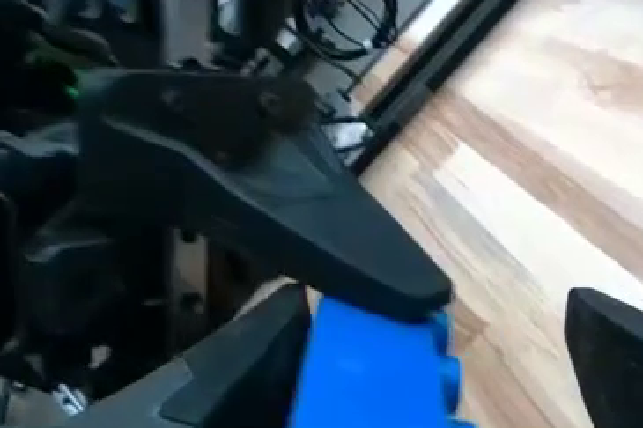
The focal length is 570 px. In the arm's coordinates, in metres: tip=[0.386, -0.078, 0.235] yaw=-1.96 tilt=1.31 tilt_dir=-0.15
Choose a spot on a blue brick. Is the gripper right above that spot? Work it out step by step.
Blue brick: at (372, 409)
Where the gripper would land: (442, 308)
Gap right in the picture ≈ 0.004 m
Gap up in the picture ≈ -0.034 m
Picture right, in the arm's axes = (cos(yaw), sin(yaw)) = (cos(-1.96), sin(-1.96)) = (-0.379, -0.925)
Picture up, in the arm's axes = (-sin(yaw), cos(yaw)) = (0.925, -0.379)
Move = gap right × picture right + gap up × picture up = 0.004 × (-0.379, -0.925) + (-0.034) × (0.925, -0.379) = (-0.033, 0.009) m
Goal = tip + move = (0.386, -0.078) + (-0.033, 0.009) = (0.353, -0.069) m
Length of the move = √((-0.033)² + 0.009²) = 0.034 m
Lined up (within 0.02 m)? 0.034 ≥ 0.02, so no
